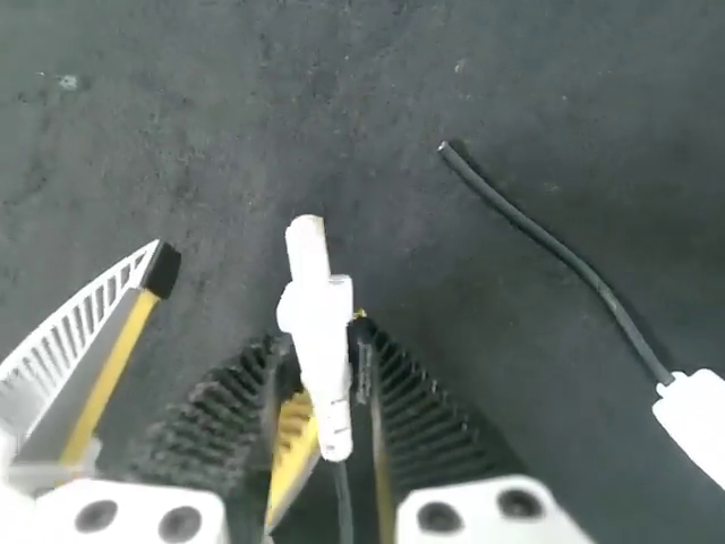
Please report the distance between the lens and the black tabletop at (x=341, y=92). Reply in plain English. Measured from the camera, the black tabletop at (x=341, y=92) is 20.0 centimeters away.
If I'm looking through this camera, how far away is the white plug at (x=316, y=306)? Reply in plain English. Along the camera's viewing axis, the white plug at (x=316, y=306) is 11.4 centimeters out.
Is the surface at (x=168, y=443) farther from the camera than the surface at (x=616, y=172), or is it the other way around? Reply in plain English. In terms of distance to the camera, between the surface at (x=168, y=443) and the surface at (x=616, y=172) the larger belongs to the surface at (x=616, y=172).
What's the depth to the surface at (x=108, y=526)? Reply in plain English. The distance between the lens and the surface at (x=108, y=526) is 7.1 centimeters.
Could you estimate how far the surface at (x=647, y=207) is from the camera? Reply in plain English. From the viewpoint of this photo, the surface at (x=647, y=207) is 19.2 centimeters away.
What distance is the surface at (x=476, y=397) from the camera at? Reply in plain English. The camera sees the surface at (x=476, y=397) at a depth of 22.2 centimeters.
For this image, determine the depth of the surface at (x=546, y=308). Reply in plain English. The surface at (x=546, y=308) sits 20.8 centimeters from the camera.
